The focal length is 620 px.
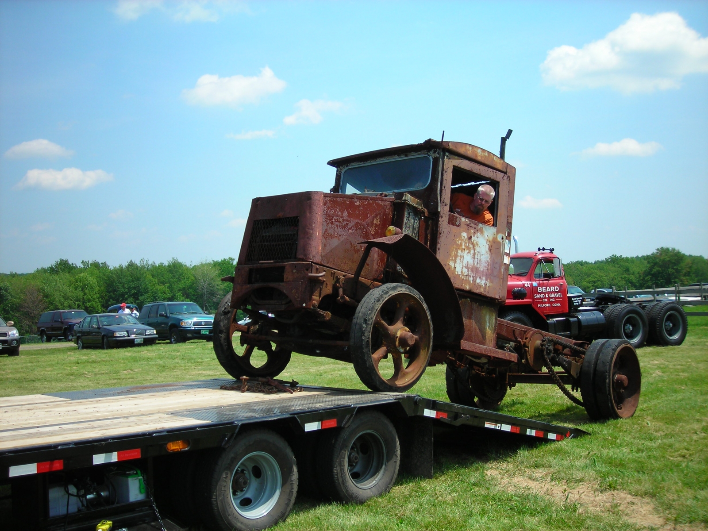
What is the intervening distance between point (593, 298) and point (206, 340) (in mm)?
12645

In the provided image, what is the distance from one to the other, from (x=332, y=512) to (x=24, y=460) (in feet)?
6.91

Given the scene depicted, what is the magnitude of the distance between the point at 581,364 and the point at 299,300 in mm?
4243

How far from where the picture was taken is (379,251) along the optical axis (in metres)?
6.02

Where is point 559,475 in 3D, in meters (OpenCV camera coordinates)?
(1.76, 1.80, 5.30)

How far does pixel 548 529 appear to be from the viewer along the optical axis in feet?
13.2

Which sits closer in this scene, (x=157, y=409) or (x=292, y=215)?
(x=157, y=409)

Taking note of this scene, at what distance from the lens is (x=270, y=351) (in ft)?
21.8

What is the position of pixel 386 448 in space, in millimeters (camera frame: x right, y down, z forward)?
(260, 1448, 4875)

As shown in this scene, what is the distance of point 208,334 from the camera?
67.5 ft

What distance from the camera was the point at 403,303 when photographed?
550 cm

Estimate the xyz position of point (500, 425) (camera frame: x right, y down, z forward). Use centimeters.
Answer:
(134, 145, 562)

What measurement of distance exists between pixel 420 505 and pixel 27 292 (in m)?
85.4

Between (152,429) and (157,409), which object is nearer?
(152,429)

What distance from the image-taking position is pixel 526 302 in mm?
14641

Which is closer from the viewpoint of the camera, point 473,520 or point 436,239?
point 473,520

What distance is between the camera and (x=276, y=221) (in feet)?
18.9

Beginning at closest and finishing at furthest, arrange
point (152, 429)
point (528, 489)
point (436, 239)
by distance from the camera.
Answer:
point (152, 429) → point (528, 489) → point (436, 239)

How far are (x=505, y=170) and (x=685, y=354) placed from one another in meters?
9.61

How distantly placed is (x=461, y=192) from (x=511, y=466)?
3021 mm

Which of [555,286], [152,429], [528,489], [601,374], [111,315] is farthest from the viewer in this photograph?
[111,315]

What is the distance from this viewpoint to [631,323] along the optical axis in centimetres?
1617

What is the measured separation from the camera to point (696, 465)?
5387 millimetres
